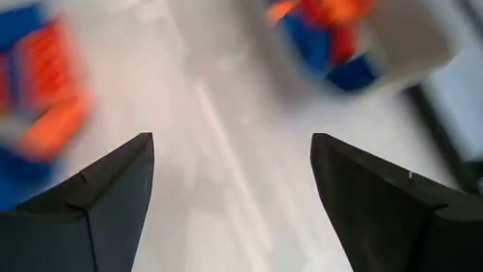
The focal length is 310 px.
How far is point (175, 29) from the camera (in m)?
0.336
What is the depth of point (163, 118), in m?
0.310
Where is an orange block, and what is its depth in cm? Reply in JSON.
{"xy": [347, 6], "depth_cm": 32.9}
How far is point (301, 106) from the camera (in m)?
0.327
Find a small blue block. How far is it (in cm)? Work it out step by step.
Location: (353, 75)
Edges: (346, 63), (357, 90)
Apparent size = sqrt((357 - 346)**2 + (90 - 63)**2) = 29 px
Real size ~ 2.8 cm
Distance = focal length * real size / apparent size = 310 * 2.8 / 29 = 29.9 cm
